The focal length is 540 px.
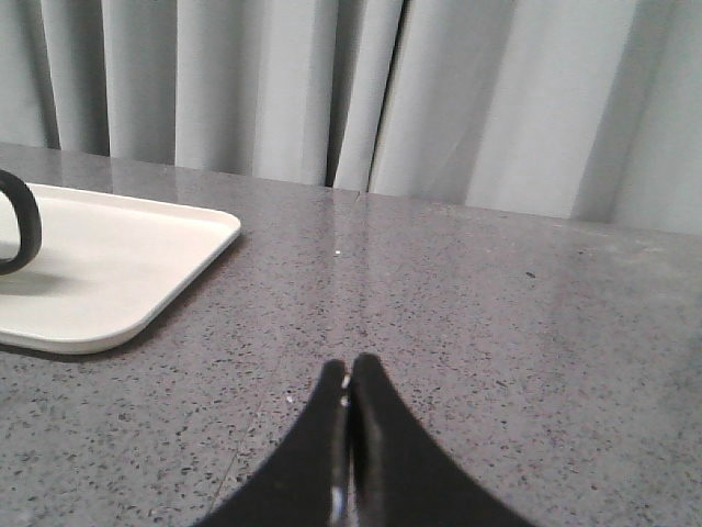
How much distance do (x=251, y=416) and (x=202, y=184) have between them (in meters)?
0.39

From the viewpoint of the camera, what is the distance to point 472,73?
0.61 metres

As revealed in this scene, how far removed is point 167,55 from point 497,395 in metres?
0.56

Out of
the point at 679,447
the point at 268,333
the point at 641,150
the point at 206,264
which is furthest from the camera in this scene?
the point at 641,150

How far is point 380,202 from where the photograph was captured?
1.992 ft

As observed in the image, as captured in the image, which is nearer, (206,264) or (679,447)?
(679,447)

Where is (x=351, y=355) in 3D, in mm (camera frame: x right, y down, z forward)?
(2, 60, 313)

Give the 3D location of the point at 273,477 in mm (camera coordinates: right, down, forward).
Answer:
(-10, 30, 71)

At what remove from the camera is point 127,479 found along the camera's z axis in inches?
8.50

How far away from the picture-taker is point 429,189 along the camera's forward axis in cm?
65.9

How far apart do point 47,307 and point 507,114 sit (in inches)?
20.04

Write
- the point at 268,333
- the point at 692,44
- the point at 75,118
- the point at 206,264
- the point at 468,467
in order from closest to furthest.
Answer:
the point at 468,467 → the point at 268,333 → the point at 206,264 → the point at 692,44 → the point at 75,118

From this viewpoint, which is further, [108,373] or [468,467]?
[108,373]

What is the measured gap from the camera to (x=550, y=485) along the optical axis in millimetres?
235

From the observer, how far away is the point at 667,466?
0.833 feet

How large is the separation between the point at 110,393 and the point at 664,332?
35.6cm

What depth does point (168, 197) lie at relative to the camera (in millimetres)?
547

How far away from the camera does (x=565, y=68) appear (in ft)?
1.91

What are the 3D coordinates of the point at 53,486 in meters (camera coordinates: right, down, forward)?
(-0.113, 0.090, 0.209)

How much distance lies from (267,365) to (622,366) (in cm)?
21.5

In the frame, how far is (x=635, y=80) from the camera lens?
1.908 ft

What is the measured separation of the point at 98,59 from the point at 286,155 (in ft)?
0.87

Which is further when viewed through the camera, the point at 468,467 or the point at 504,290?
the point at 504,290
